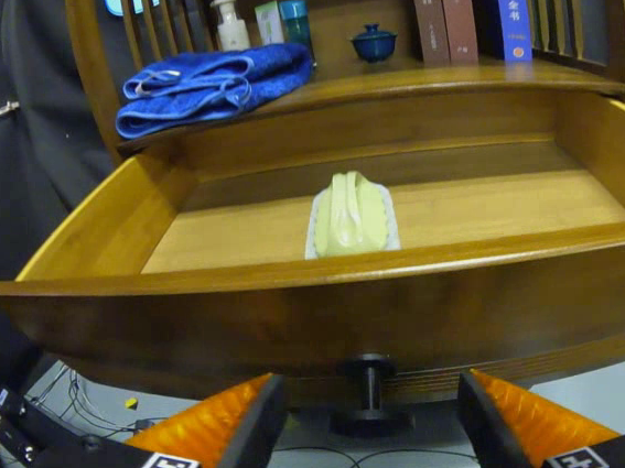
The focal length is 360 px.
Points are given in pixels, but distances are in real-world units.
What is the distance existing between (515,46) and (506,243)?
411 mm

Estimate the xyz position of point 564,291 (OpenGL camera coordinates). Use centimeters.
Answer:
(9.4, -2.5, -11.0)

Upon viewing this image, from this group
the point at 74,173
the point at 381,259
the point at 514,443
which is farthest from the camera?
the point at 74,173

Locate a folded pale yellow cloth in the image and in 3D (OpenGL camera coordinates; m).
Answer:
(351, 215), at (0.029, 0.016, -0.272)

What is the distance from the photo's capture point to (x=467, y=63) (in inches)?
14.26

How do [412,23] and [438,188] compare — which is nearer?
[438,188]

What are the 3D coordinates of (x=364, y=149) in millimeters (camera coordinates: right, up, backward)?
(61, 120, -430)

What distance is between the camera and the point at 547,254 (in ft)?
0.33

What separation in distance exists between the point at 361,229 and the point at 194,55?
351 mm

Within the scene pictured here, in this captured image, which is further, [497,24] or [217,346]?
[497,24]

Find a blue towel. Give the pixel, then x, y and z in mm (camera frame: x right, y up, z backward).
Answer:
(209, 87), at (-100, 155, -302)

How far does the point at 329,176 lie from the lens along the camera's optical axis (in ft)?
1.37

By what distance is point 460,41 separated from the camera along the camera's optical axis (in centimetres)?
37.6

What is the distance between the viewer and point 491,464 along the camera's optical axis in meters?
0.08

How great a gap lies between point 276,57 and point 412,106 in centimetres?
16.7

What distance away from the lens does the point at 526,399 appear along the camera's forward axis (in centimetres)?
9.6

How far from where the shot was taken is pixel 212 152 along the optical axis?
460mm

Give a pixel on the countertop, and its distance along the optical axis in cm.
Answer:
(430, 80), 28.3 cm

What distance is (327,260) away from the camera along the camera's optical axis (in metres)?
0.13

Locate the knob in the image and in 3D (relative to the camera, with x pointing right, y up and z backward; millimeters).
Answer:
(369, 374), at (22, -69, -141)

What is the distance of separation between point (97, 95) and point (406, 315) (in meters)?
0.39
